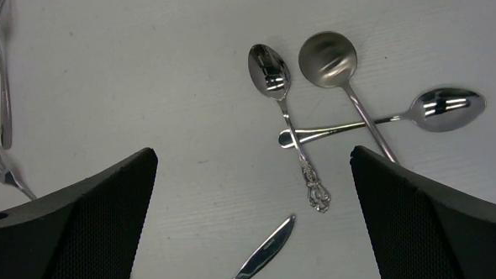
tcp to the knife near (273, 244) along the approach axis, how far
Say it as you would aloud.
two centimetres
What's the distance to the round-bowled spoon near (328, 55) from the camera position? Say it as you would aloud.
twenty-seven centimetres
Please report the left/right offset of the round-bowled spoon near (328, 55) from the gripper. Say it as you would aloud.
right six centimetres
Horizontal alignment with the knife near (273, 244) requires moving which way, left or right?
right
